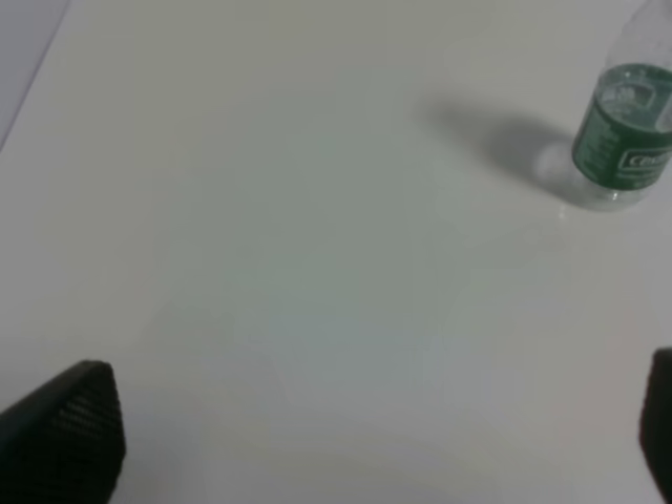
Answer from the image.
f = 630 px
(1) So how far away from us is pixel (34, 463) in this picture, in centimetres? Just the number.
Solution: 9.4
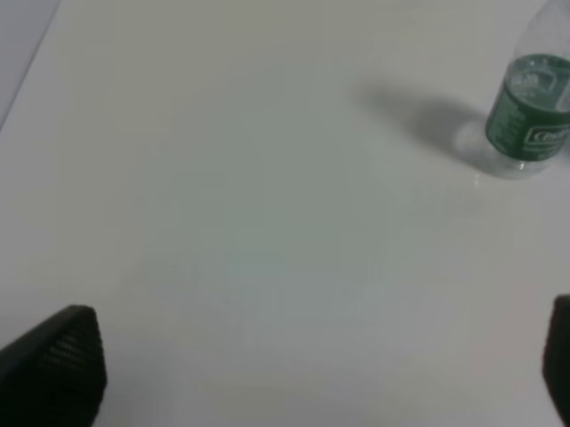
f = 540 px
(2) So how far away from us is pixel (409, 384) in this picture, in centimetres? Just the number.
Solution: 32.7
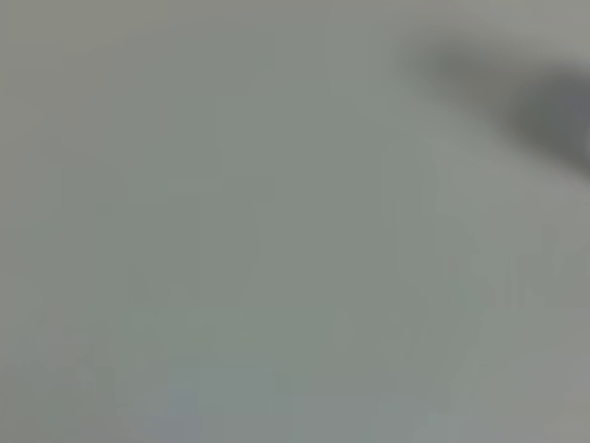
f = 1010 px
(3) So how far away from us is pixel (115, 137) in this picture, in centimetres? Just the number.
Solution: 45.5
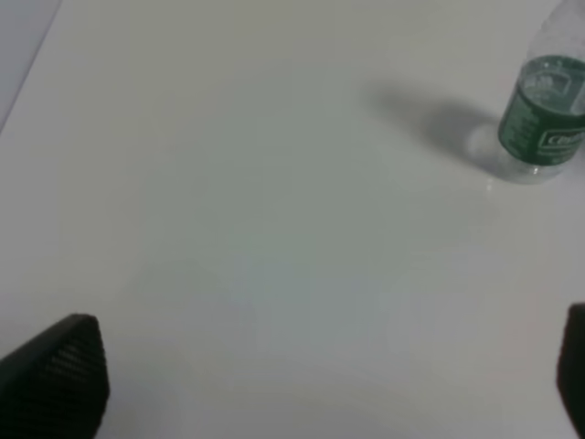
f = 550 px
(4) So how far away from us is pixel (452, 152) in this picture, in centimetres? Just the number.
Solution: 44.4
